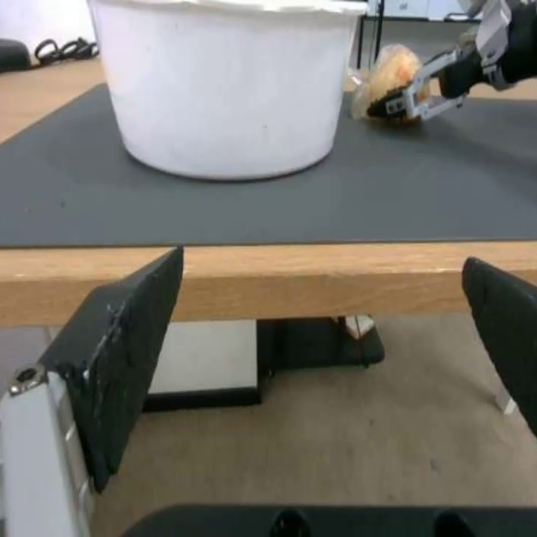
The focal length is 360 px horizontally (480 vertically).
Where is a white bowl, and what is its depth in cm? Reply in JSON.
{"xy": [227, 88], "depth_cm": 24.3}
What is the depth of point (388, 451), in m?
1.090
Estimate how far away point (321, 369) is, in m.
1.304
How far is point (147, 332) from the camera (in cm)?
10.0
